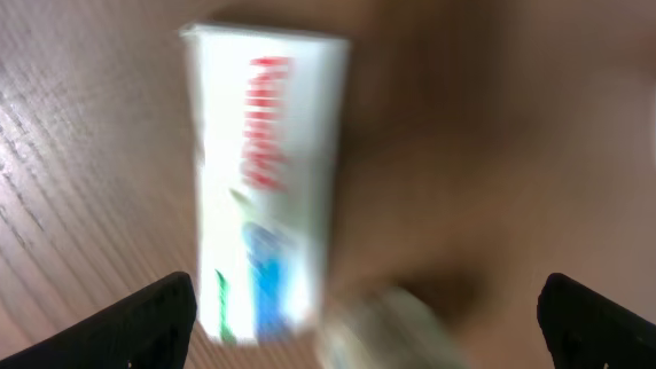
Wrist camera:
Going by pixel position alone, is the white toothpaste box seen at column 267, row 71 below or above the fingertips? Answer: above
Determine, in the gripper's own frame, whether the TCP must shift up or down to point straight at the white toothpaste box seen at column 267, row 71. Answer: up
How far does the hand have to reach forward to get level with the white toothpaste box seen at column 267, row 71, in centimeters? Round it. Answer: 6
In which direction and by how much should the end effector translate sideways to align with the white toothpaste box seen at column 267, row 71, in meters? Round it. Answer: 0.03 to the left
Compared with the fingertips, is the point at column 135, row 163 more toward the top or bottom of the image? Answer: top
